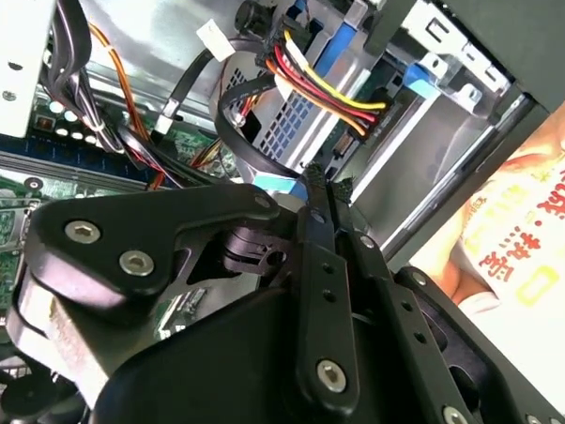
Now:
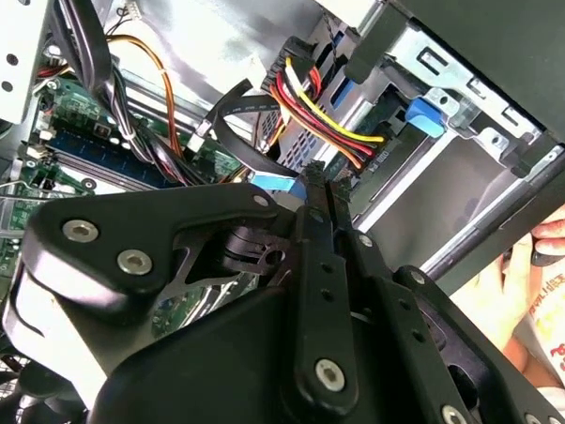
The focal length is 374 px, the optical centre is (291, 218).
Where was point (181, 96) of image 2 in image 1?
[127, 73]
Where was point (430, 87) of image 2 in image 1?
[426, 53]
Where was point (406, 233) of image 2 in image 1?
[381, 185]
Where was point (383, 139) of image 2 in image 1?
[385, 105]
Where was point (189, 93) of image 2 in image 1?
[134, 68]
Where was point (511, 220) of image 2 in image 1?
[485, 163]
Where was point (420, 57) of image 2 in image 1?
[428, 28]
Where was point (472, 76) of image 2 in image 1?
[466, 41]
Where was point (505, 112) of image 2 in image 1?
[487, 70]
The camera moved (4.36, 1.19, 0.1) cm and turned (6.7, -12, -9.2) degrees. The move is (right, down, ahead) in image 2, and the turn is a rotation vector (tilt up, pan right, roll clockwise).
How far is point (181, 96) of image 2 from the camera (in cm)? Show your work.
Same point in image 1: (127, 73)
Lens distortion: small
Corrected for the turn = (127, 73) rotated by (-6.7, 12, 9.2) degrees = (237, 112)
Disparity in x = 237 - 181 = 56 px
Pixels from centre = 237 - 291 = -54 px
Depth = (focal length * move right - pixels from centre * move ahead) / disparity = (374 * 4.36 - (-54) * 0.1) / 56 = (1630.64 - (-5.4)) / 56 = 1636.04 / 56 = 29.2 cm
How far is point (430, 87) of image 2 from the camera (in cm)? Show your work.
Same point in image 1: (426, 53)
Lens distortion: small
Corrected for the turn = (426, 53) rotated by (-6.7, 12, 9.2) degrees = (539, 119)
Disparity in x = 539 - 430 = 109 px
Pixels from centre = 539 - 291 = 248 px
Depth = (focal length * move right - pixels from centre * move ahead) / disparity = (374 * 4.36 - 248 * 0.1) / 109 = (1630.64 - 24.8) / 109 = 1605.84 / 109 = 14.7 cm
